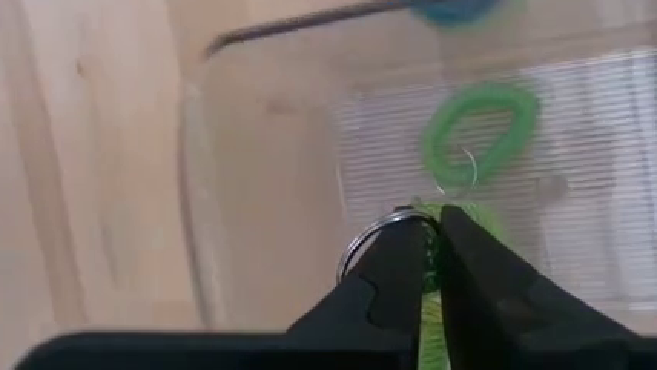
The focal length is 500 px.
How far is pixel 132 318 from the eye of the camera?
309 millimetres

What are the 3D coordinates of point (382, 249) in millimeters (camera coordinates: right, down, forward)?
(9, 11, 84)

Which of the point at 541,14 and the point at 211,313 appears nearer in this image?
the point at 541,14

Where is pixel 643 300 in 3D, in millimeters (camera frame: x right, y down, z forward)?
(142, 52, 214)

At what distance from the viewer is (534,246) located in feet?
0.74

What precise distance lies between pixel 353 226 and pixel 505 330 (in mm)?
194

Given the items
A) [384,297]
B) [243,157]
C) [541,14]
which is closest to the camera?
[384,297]

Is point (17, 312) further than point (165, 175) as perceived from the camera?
Yes

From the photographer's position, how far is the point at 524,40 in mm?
218

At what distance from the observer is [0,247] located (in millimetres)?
337

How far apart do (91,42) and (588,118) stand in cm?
26.9

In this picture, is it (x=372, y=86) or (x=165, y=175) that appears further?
(x=165, y=175)

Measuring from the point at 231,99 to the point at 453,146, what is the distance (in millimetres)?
120

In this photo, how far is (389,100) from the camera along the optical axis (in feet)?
0.80

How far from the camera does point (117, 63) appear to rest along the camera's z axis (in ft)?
0.96

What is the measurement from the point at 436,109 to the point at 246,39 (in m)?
0.11

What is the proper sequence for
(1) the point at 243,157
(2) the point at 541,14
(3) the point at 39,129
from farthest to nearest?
(3) the point at 39,129
(1) the point at 243,157
(2) the point at 541,14

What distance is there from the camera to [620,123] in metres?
0.21

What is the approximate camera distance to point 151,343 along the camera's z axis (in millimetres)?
37

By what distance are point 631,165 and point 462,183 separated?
0.247 feet

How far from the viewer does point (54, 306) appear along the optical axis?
0.33 meters

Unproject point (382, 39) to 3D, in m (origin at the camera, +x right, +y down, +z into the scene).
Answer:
(0.027, -0.071, 0.240)

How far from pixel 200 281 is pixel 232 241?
0.03 metres
